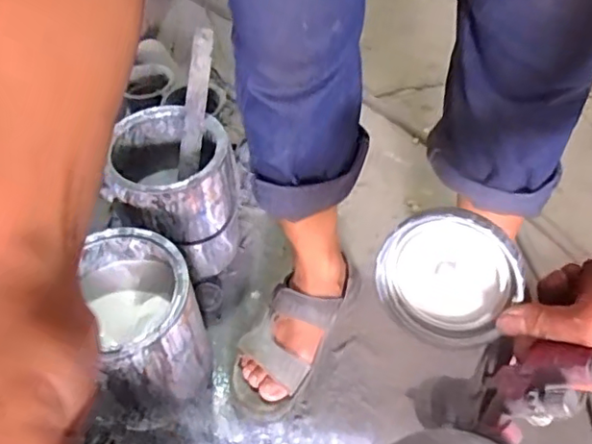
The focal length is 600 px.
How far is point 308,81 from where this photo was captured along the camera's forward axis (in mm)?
567

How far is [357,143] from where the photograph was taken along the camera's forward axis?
68.9 cm

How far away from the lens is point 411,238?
433 mm

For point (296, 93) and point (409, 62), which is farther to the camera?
point (409, 62)

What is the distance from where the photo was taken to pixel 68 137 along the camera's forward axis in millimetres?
277

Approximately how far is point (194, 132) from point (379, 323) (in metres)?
0.374

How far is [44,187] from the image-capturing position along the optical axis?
263 millimetres

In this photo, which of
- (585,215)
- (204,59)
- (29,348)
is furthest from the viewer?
(585,215)

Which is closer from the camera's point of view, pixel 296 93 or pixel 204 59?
pixel 296 93

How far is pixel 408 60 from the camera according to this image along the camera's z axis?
1.518 metres

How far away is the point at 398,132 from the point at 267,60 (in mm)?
618

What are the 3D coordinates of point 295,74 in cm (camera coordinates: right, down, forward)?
(0.0, -13.5, 55.2)

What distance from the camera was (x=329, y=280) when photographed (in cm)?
76.9

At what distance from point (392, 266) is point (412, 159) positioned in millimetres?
627

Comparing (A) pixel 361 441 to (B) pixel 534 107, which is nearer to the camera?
(B) pixel 534 107

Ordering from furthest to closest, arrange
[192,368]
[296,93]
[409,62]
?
1. [409,62]
2. [192,368]
3. [296,93]

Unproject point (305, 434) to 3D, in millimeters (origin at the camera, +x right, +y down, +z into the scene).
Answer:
(12, 270, 763)

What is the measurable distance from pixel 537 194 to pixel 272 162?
305 mm

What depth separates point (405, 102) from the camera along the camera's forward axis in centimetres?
115.5

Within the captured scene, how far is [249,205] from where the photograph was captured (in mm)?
998

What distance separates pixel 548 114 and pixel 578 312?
0.296m

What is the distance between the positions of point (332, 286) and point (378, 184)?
30.4cm

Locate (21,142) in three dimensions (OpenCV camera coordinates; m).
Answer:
(-0.119, -0.035, 0.262)
